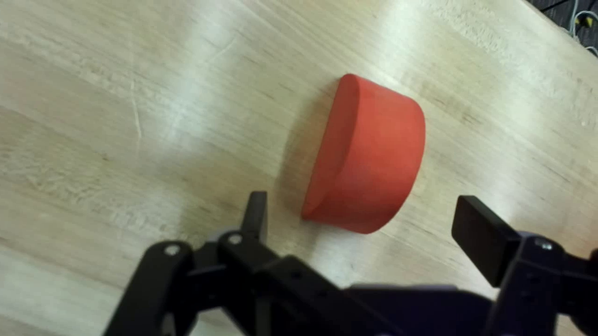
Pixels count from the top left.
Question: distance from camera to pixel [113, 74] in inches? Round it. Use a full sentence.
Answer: In camera coordinates, pixel [113, 74] has a depth of 6 inches.

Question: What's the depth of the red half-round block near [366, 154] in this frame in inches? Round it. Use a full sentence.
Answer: The distance from the camera to the red half-round block near [366, 154] is 6 inches.

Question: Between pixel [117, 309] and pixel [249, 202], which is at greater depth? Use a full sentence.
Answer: Of pixel [117, 309] and pixel [249, 202], the one with the larger depth is pixel [249, 202].

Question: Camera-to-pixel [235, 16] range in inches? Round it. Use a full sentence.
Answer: The scene depth at pixel [235, 16] is 7 inches.

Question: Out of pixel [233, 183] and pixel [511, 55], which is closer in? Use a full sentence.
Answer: Between pixel [233, 183] and pixel [511, 55], the lens is nearest to pixel [233, 183].

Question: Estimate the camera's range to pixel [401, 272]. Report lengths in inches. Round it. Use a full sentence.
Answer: The distance between the lens and pixel [401, 272] is 8 inches.

